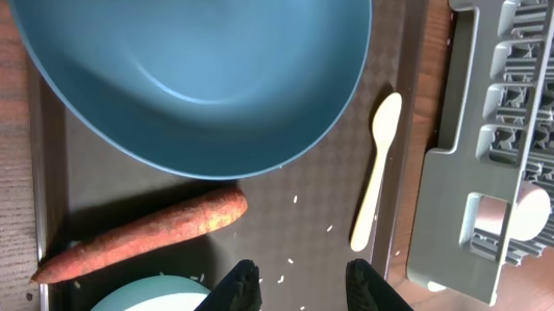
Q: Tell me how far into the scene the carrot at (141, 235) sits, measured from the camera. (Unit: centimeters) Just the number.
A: 21.3
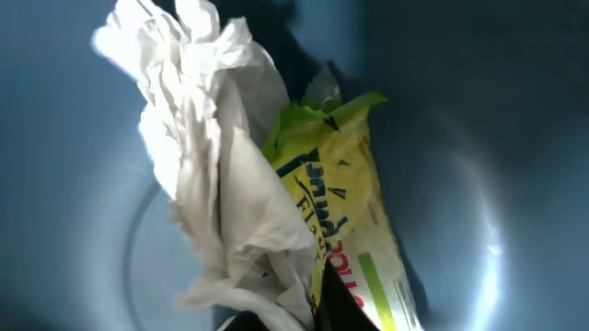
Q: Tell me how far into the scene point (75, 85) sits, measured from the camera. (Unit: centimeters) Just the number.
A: 9.4
